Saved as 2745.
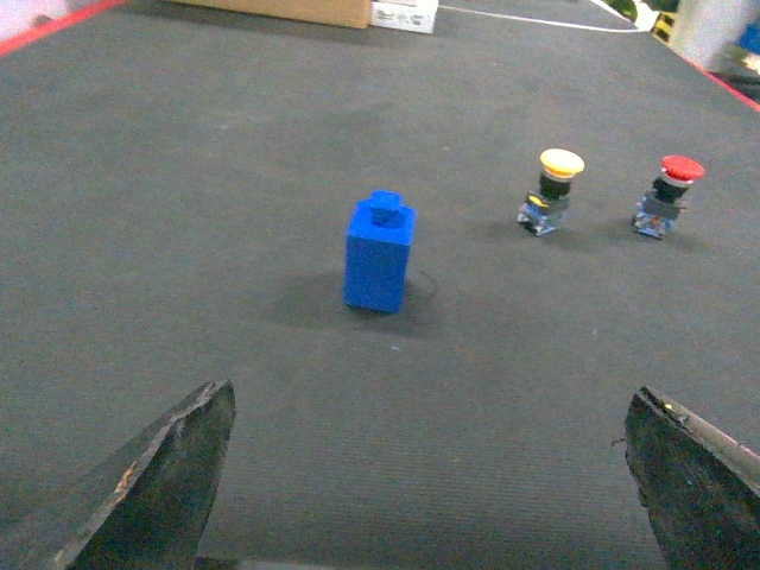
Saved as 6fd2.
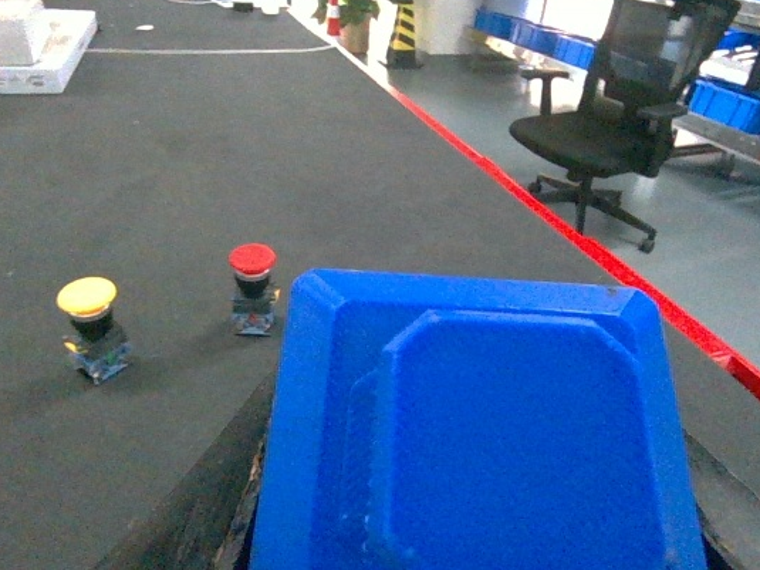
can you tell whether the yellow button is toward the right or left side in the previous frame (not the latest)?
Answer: right
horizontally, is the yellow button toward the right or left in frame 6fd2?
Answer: left
